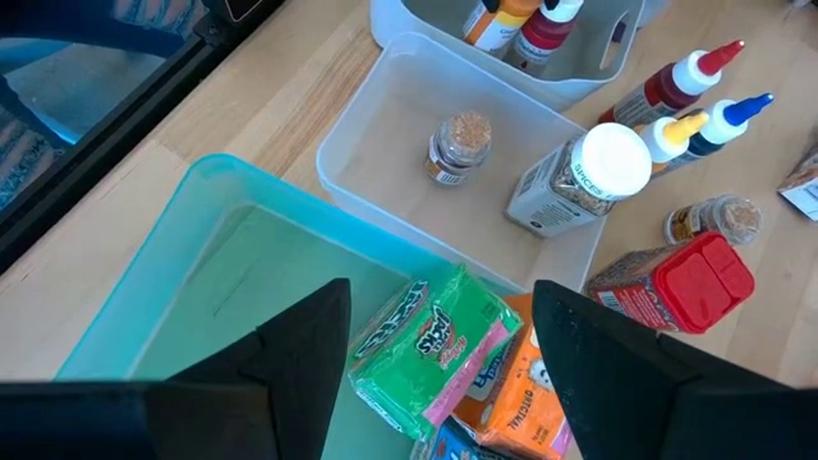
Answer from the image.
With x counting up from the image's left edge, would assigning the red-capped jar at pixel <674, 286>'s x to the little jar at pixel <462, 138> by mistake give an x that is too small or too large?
too large
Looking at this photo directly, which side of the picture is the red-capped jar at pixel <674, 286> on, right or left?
right
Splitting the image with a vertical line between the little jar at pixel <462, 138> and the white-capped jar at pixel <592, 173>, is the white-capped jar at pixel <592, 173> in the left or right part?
right
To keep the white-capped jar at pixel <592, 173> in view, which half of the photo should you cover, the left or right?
left
